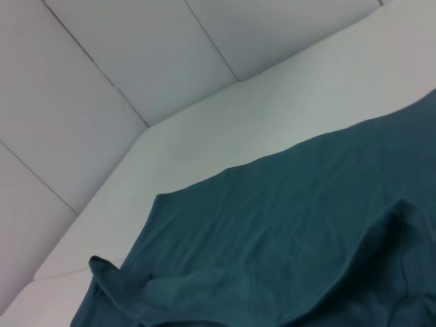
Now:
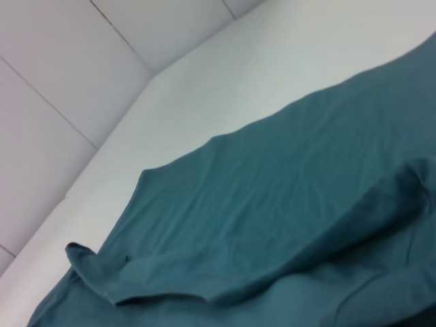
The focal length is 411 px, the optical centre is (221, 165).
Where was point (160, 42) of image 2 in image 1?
[156, 96]
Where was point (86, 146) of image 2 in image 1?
[66, 213]
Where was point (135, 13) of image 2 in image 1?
[130, 65]
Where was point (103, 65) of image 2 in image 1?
[92, 120]
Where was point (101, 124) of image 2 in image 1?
[86, 186]
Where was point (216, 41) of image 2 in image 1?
[217, 105]
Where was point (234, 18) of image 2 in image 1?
[237, 80]
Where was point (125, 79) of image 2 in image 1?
[116, 133]
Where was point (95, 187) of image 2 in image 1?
[66, 283]
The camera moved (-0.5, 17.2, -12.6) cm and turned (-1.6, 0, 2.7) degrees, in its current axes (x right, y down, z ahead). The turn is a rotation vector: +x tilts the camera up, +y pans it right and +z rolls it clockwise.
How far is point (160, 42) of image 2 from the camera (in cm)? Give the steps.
Same point in image 1: (156, 96)
Lens distortion: small
With the camera's turn undone = (156, 96) rotated by (1.6, 0, -2.7) degrees = (152, 87)
Shift in y = 87 - 42 = 45 px
Pixels from centre = 87 - 165 = -78 px
Depth = (focal length · move down - pixels from centre · move ahead) / shift = (411 · 17.2 - (-78) · (-12.6)) / 45 = (7069.2 - 982.8) / 45 = 6086.4 / 45 = 135.3 cm
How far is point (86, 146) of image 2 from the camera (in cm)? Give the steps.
Same point in image 1: (66, 213)
Lens distortion: small
With the camera's turn undone = (66, 213) rotated by (1.6, 0, -2.7) degrees = (69, 209)
Shift in y = 209 - 146 = 63 px
Pixels from centre = 209 - 165 = 44 px
Depth = (focal length · move down - pixels from centre · move ahead) / shift = (411 · 17.2 - 44 · (-12.6)) / 63 = (7069.2 - (-554.4)) / 63 = 7623.6 / 63 = 121.0 cm
